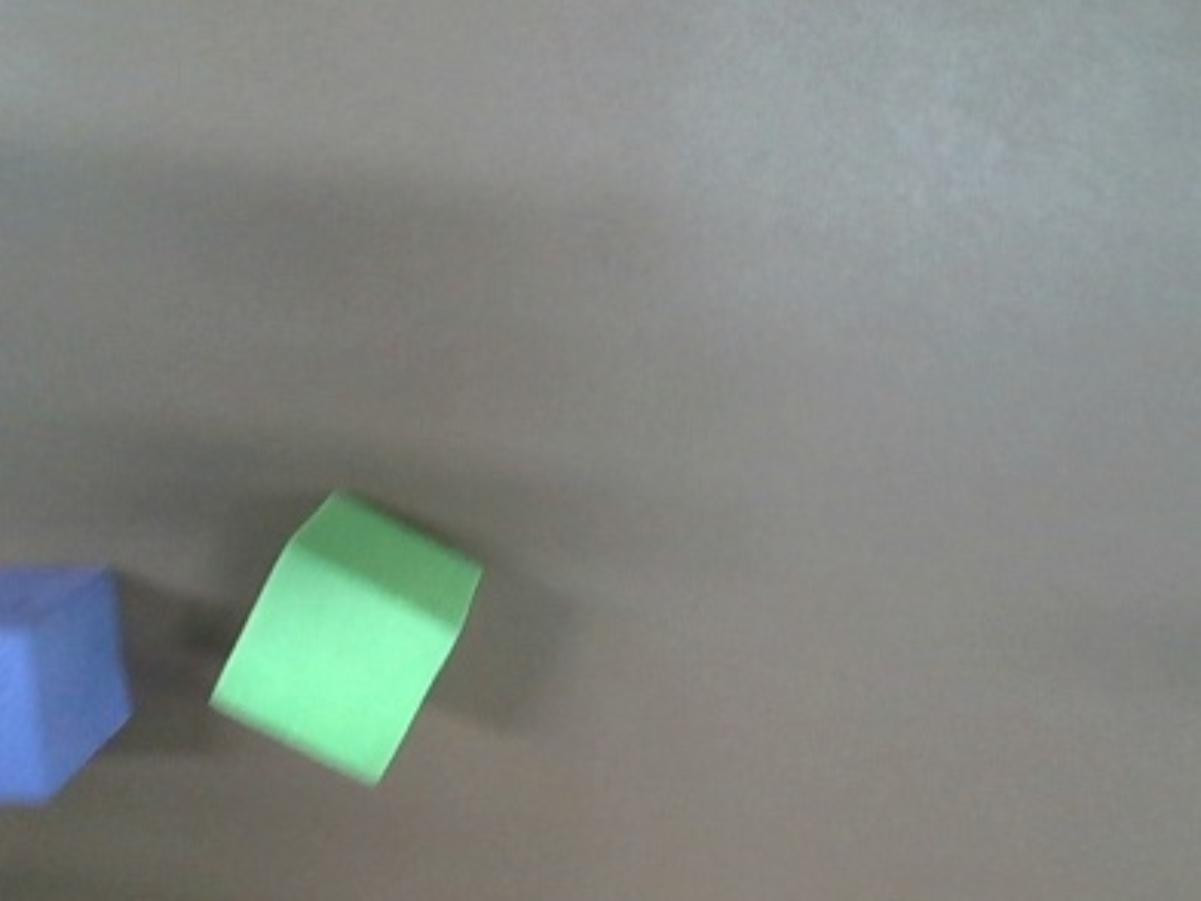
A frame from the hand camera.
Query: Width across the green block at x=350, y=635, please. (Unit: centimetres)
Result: 5.9 cm
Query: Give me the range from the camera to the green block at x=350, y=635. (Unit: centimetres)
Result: 36.5 cm
